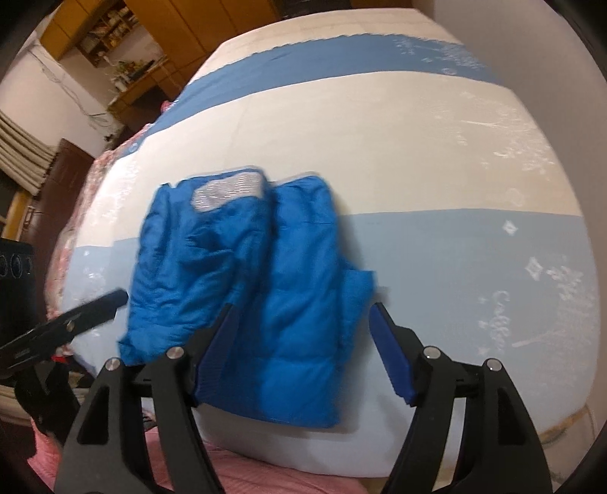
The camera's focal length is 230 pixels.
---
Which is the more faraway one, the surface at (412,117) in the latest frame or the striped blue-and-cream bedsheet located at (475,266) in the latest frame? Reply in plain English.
The surface at (412,117) in the latest frame is the farther one.
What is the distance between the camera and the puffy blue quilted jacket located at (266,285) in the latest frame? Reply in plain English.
It's about 23.6 cm away.
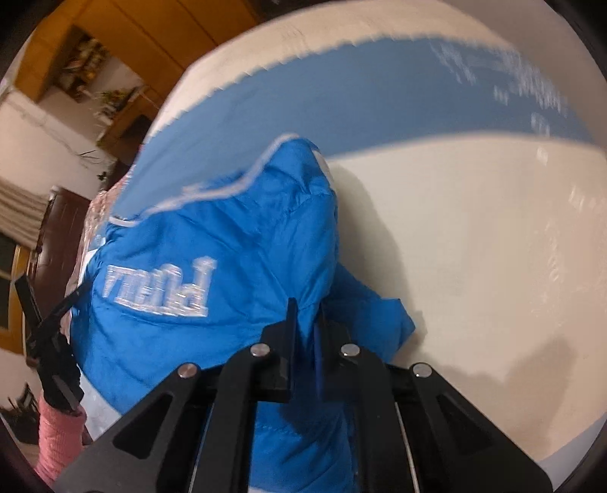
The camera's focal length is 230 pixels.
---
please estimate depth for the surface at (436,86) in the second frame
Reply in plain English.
21.0 cm.
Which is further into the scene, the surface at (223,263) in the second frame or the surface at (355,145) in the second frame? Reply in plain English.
That would be the surface at (355,145) in the second frame.
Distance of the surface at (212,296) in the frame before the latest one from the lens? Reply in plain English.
It's about 20.6 cm away.
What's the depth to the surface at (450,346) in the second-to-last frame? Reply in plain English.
The camera is 20.2 cm from the surface at (450,346) in the second-to-last frame.
